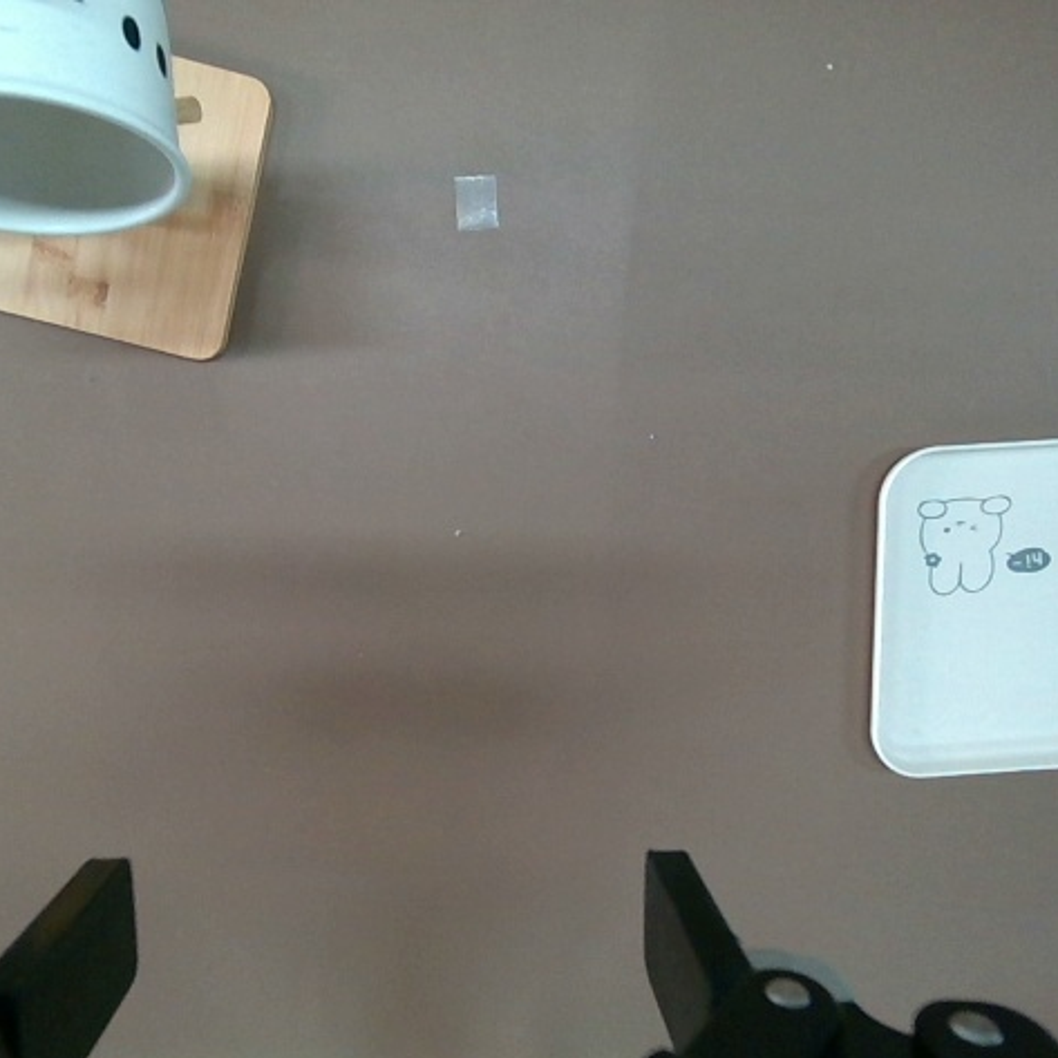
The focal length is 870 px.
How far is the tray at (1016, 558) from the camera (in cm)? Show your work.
Real span ≈ 21.9 cm
Edges: (1015, 444), (1015, 770)
Span in pixels = 770 - 444 = 326 px
Distance from the camera = focal length · real span / span in pixels = 870 · 21.9 / 326 = 58.4 cm
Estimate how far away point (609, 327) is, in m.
0.52
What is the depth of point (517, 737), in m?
0.57
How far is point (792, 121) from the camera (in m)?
0.50
